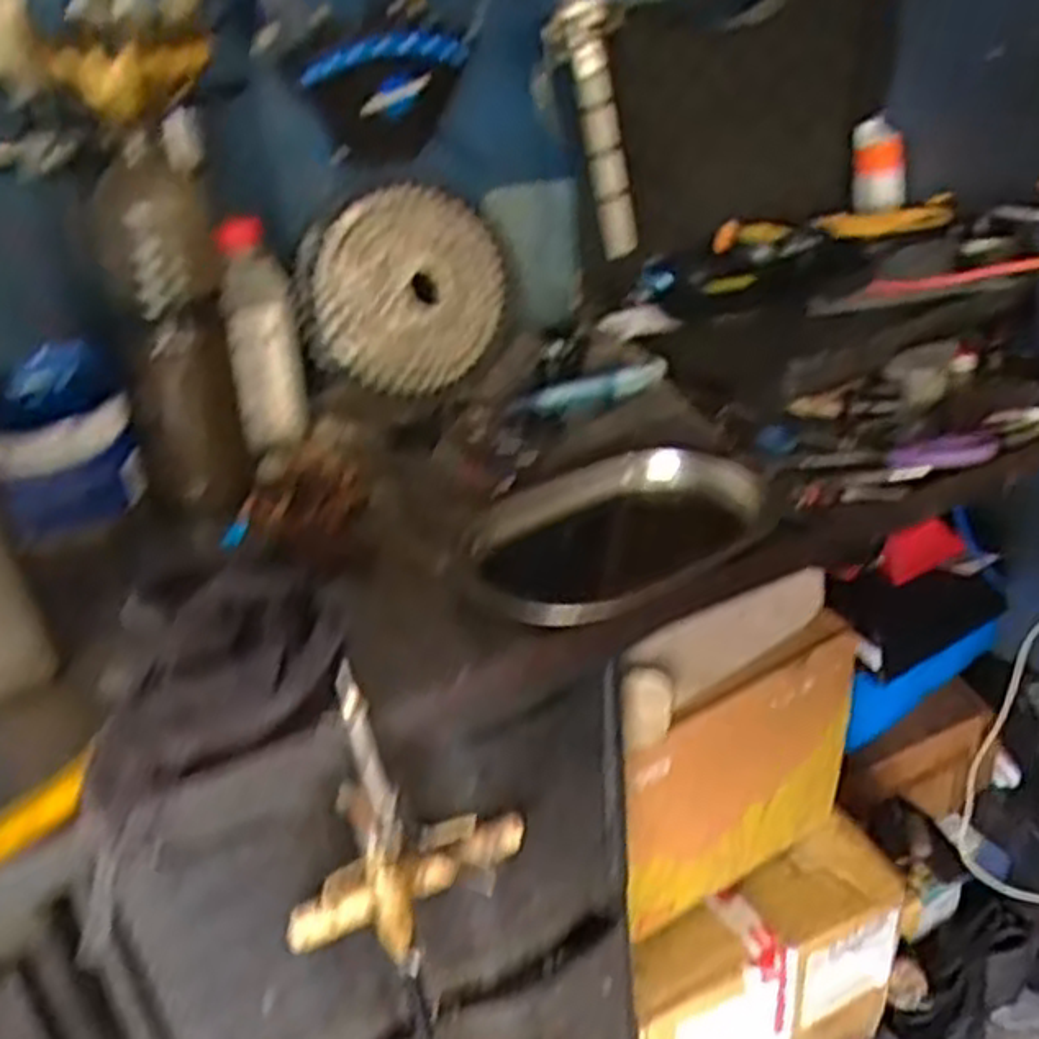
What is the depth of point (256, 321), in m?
0.783
